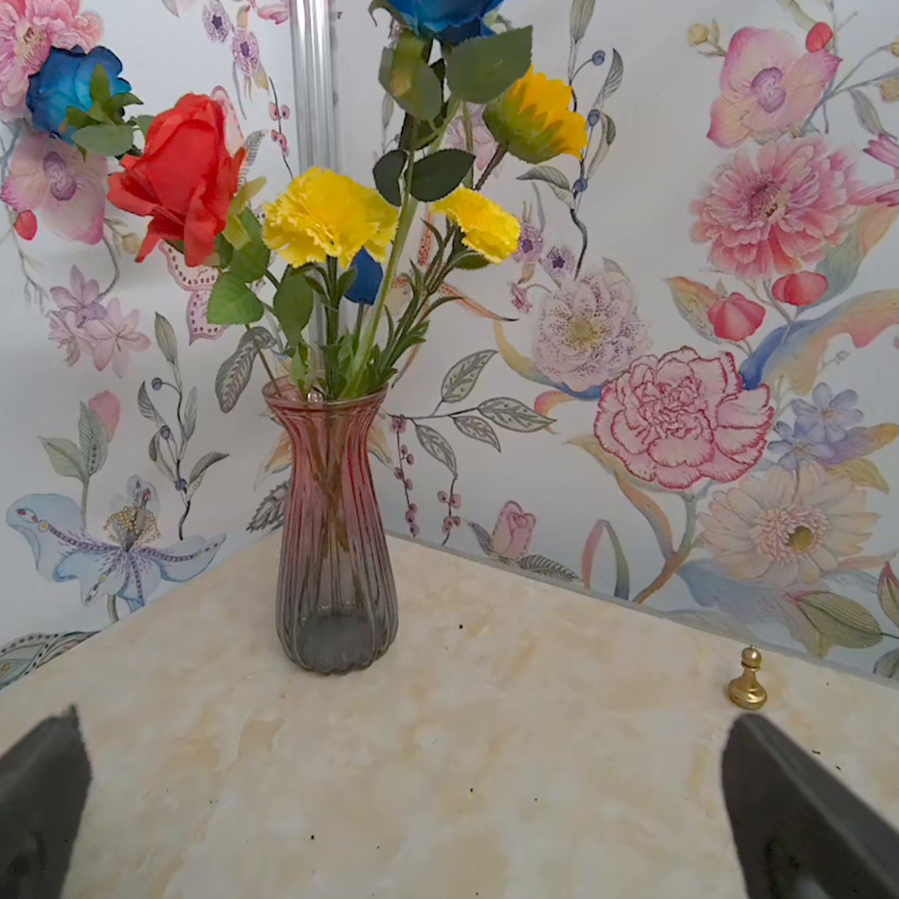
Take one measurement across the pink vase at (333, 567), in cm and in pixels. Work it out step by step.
Physical size ≈ 20.6 cm
Endpoints: (324, 402), (340, 673)
Apparent size = sqrt((340 - 324)^2 + (673 - 402)^2) = 271 px
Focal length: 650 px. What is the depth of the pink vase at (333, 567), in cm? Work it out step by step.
Depth = focal length * physical size / apparent size = 650 * 20.6 / 271 = 49.4 cm
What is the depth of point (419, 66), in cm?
30.6
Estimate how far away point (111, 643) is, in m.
0.575
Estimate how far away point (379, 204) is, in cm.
37.9
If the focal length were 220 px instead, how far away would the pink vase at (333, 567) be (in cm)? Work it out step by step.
Depth = focal length * physical size / apparent size = 220 * 20.6 / 271 = 16.7 cm
